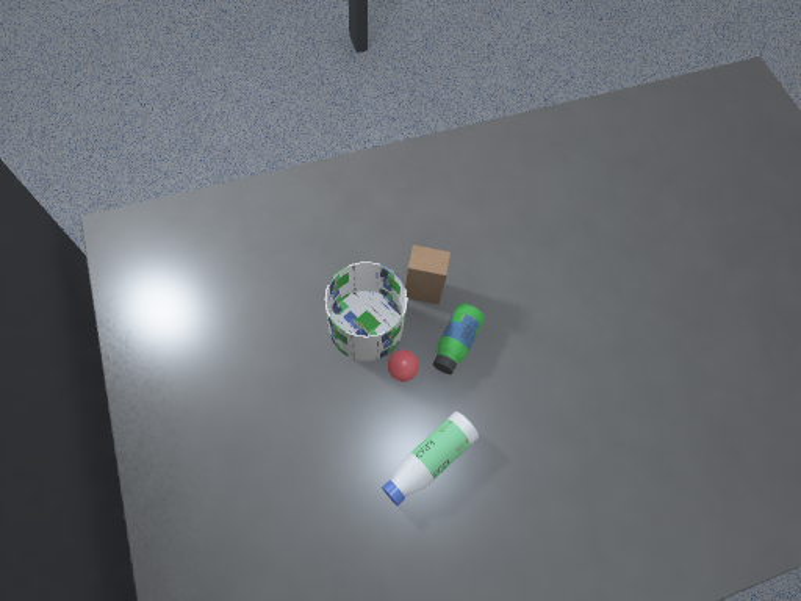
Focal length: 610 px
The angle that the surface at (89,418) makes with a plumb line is 0°.
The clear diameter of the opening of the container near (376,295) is 103 mm.
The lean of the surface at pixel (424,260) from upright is 90°.
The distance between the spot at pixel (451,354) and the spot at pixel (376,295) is 145 mm.
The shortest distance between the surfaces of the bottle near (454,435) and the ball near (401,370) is 71 mm.
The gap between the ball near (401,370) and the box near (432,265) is 87 mm.
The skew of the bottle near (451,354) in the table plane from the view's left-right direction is 63°.
